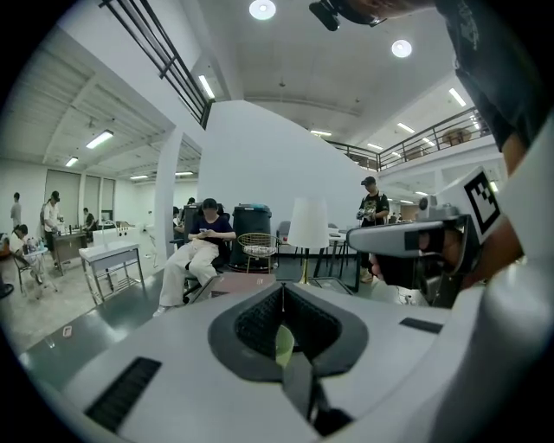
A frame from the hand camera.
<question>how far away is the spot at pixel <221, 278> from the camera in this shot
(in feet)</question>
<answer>1.7 ft</answer>
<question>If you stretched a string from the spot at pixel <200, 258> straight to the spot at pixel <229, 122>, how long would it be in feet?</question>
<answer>9.8 ft</answer>
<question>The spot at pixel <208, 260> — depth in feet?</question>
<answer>3.5 ft</answer>
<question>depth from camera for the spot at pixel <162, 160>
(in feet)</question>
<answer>5.1 ft</answer>
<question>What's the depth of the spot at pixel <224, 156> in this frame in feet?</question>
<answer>8.3 ft</answer>
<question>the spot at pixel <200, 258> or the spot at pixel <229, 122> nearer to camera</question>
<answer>the spot at pixel <200, 258></answer>
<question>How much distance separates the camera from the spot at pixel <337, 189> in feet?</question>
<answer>9.0 ft</answer>
